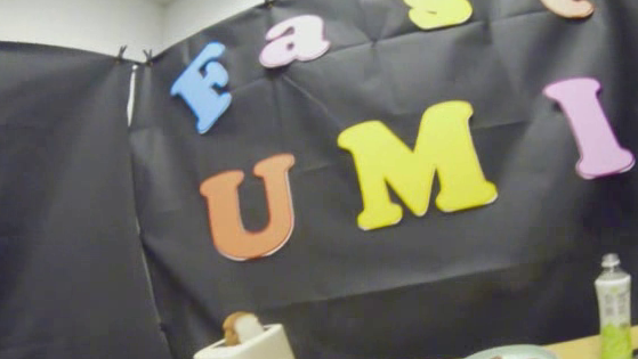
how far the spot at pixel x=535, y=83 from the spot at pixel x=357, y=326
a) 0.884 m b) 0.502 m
a
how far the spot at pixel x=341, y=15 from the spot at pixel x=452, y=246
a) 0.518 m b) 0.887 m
b
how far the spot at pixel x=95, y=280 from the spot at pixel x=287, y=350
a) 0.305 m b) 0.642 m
b
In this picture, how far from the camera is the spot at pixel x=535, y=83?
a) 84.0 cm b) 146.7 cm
a
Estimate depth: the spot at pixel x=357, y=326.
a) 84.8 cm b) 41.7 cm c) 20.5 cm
a
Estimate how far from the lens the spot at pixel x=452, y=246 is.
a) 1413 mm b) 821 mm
b
